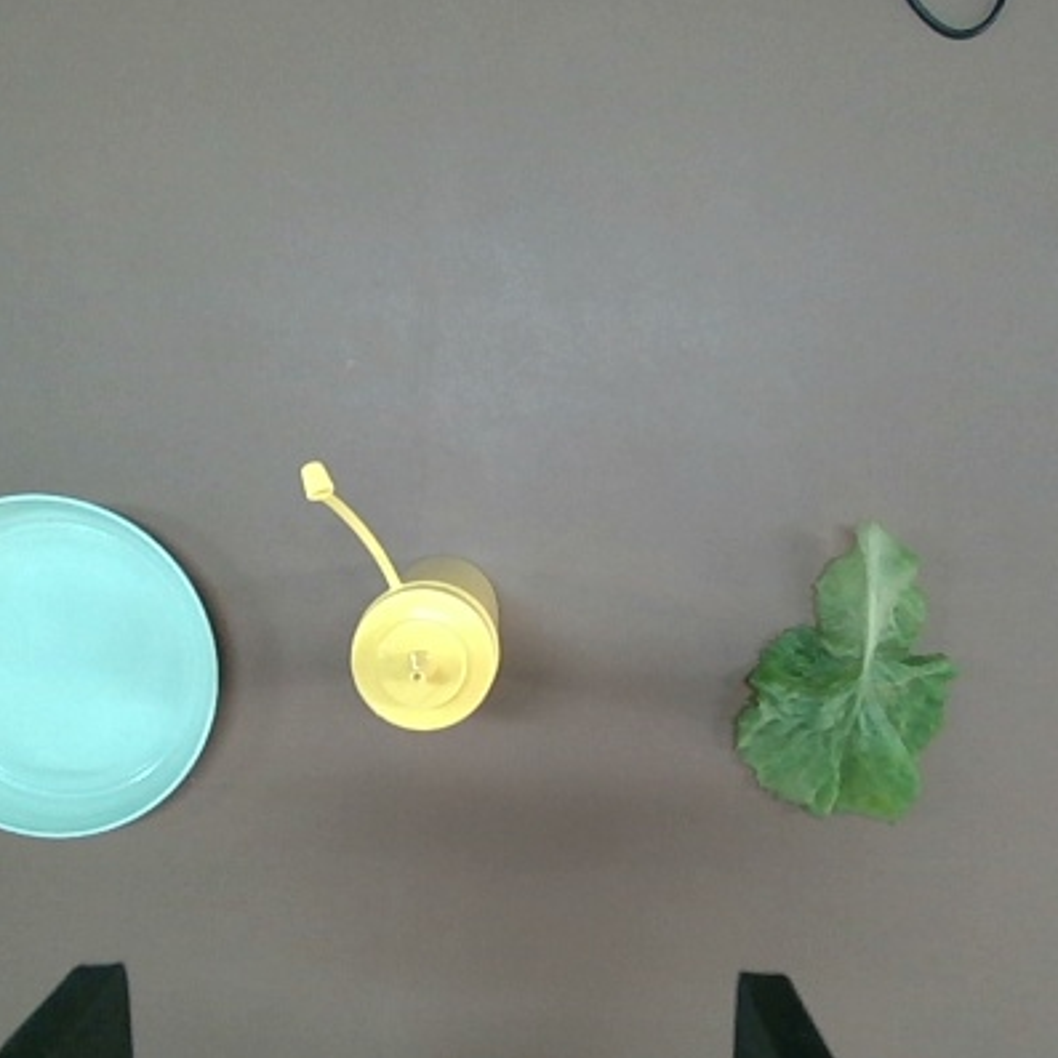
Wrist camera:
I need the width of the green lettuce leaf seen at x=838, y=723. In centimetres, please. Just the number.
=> 10.4
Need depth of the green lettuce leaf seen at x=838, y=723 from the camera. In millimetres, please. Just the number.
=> 586
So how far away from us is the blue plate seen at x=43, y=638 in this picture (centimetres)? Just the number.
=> 59.7
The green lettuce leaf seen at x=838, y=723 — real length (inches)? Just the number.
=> 6.3
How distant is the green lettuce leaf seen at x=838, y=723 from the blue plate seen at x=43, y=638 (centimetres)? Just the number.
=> 46.0
